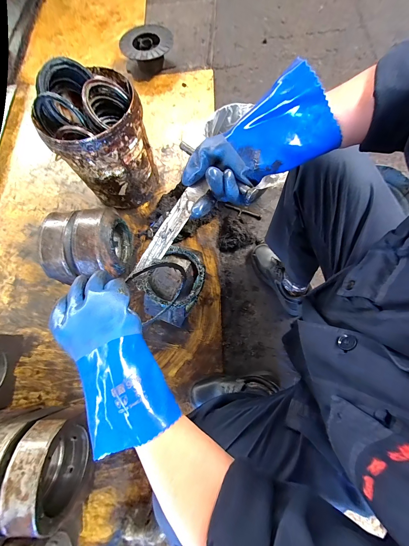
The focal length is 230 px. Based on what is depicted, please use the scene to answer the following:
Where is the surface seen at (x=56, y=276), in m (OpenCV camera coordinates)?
(-0.427, 0.010, 0.660)

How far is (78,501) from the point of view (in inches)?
23.64

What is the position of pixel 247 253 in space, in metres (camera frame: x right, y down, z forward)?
(0.156, -0.070, 0.833)

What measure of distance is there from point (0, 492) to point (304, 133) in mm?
833

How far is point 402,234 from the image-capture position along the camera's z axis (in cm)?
29.2

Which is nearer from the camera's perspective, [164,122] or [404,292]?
[404,292]

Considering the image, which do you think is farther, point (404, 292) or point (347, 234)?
point (347, 234)

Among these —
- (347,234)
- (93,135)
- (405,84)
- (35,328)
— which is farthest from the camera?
(35,328)

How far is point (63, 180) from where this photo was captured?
3.144 ft

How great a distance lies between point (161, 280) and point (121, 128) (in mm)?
425

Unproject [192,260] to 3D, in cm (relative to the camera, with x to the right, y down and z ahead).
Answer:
(-3.2, -3.2, 59.3)

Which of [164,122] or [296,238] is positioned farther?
[164,122]

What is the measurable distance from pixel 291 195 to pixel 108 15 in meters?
1.65

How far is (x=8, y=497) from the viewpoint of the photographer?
0.46m

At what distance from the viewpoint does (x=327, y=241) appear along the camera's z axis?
454 mm

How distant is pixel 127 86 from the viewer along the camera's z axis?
2.215 ft

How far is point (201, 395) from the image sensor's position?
648 mm

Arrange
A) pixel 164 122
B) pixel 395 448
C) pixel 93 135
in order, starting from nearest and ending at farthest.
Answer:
pixel 395 448 < pixel 93 135 < pixel 164 122

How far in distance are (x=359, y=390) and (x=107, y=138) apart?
741mm

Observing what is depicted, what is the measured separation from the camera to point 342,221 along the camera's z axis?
0.42 m

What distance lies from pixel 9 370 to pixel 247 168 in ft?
3.05

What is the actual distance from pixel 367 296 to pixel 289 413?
21.2cm

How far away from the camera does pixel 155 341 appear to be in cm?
75.0
